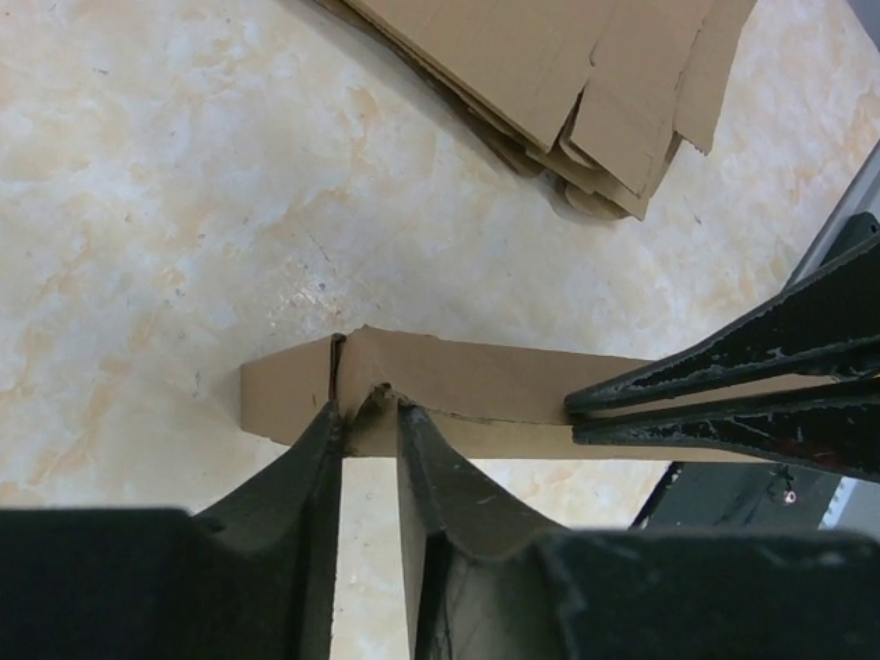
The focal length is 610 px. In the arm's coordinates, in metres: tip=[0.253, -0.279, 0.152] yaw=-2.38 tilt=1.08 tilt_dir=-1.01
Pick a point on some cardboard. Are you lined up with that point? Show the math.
Cardboard: at (490, 390)
Spot straight below the gripper: (303, 421)
Offset right in the image ≈ 0.034 m
Offset up in the image ≈ 0.006 m
Image right, in the arm's axes = (cos(yaw), sin(yaw)) = (cos(-2.38), sin(-2.38)) = (-0.724, -0.690)
Image up, in the arm's axes = (-sin(yaw), cos(yaw)) = (0.690, -0.724)
Move = offset right × image right + offset up × image up = 0.034 × (-0.724, -0.690) + 0.006 × (0.690, -0.724) = (-0.020, -0.028) m
Target = tip + move = (0.253, -0.279) + (-0.020, -0.028) = (0.233, -0.307) m
Length of the move = √((-0.020)² + (-0.028)²) = 0.034 m
Lined up (within 0.02 m)? 0.034 ≥ 0.02, so no
